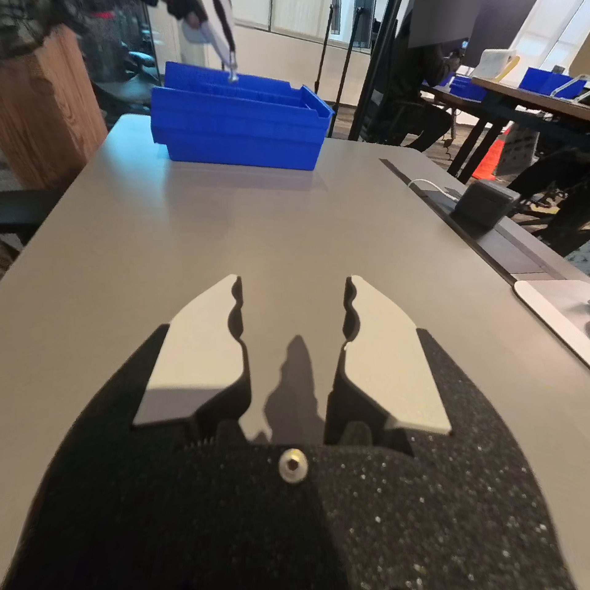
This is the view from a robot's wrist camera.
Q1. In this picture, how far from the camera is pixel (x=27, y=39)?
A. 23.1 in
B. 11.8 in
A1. B.

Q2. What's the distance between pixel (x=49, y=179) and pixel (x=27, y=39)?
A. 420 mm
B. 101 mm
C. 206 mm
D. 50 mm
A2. A.

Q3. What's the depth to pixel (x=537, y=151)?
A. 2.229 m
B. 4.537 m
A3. A.

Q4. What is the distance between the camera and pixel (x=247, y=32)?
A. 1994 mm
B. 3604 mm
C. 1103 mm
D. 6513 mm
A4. B.

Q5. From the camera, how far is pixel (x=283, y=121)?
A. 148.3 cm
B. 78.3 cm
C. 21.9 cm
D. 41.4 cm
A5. D.

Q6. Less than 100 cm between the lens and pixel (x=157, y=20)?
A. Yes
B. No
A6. B.

